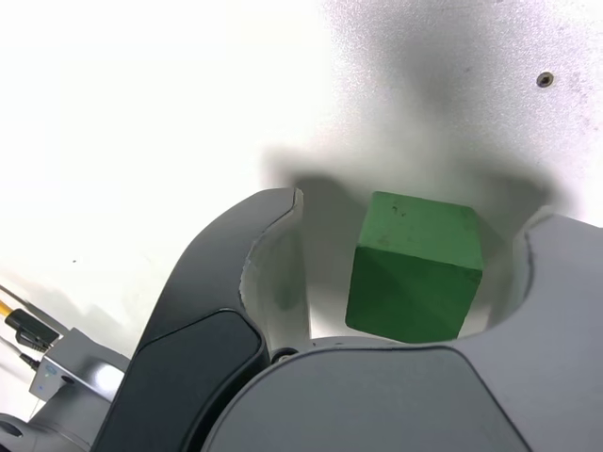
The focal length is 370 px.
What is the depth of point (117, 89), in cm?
16.4
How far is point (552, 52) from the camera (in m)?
0.109
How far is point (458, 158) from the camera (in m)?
0.134
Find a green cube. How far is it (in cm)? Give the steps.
Location: (417, 258)
Opposite edges: (355, 260), (480, 281)
Size in the image = √((480 - 355)² + (281 - 260)²) = 127 px
True size ≈ 3.9 cm
Distance = focal length × true size / size in the image = 370 × 3.9 / 127 = 11.4 cm
